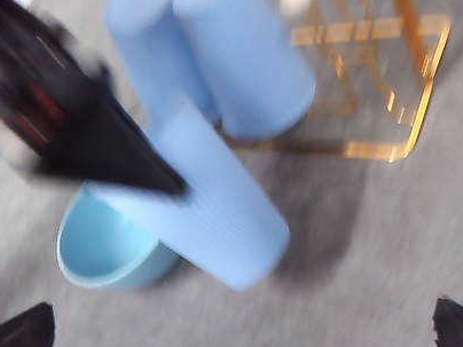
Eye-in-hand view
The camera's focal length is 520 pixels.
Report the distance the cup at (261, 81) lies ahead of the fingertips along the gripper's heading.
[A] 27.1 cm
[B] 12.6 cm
[A]
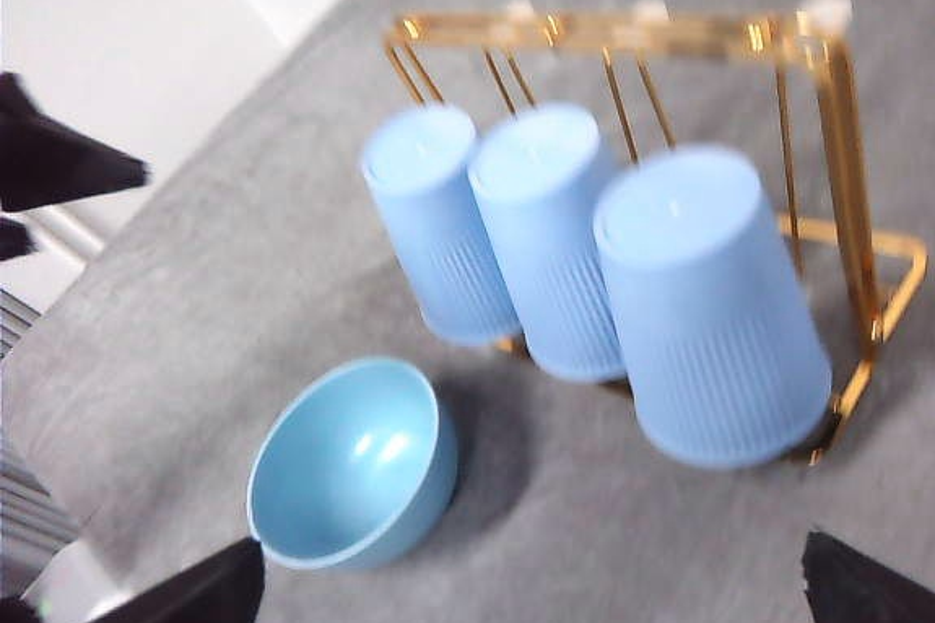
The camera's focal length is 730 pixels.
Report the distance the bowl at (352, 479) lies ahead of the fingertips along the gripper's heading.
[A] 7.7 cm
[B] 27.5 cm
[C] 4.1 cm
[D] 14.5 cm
[B]
